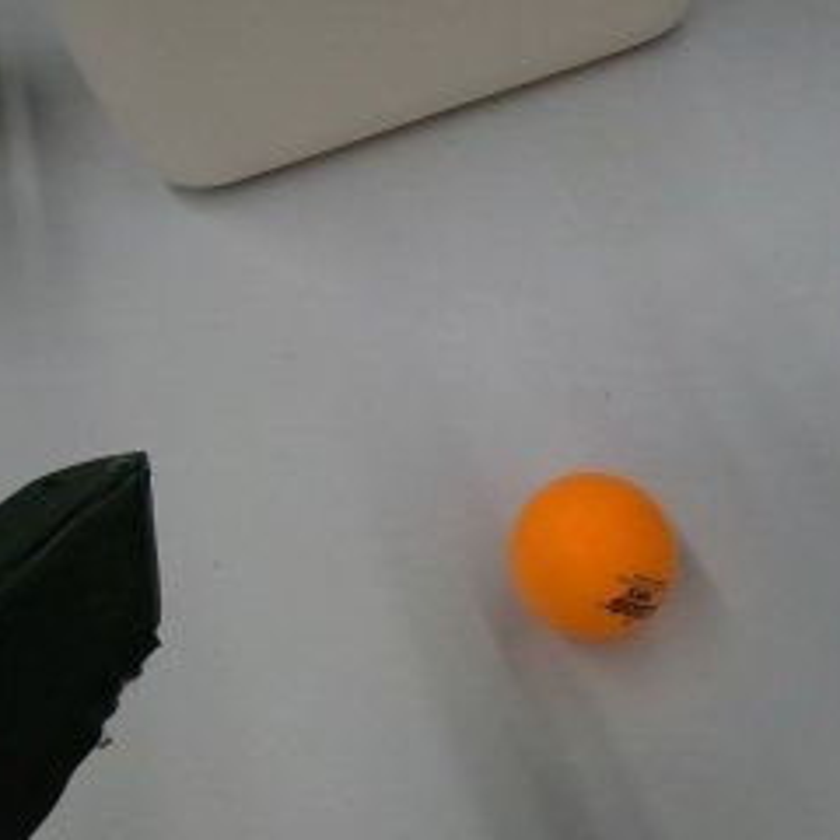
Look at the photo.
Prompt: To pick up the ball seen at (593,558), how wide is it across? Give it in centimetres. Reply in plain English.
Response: From the image, the width of the ball seen at (593,558) is estimated at 3.9 centimetres.

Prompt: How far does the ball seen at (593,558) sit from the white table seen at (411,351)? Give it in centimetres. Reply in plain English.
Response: The 3D distance between the white table seen at (411,351) and the ball seen at (593,558) comes to 10.7 centimetres.

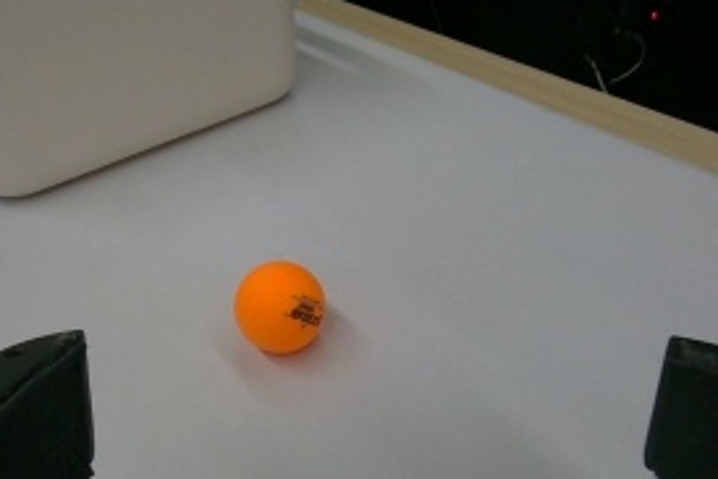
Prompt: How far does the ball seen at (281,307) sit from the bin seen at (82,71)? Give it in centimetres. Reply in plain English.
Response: The 3D distance between the bin seen at (82,71) and the ball seen at (281,307) comes to 20.6 centimetres.

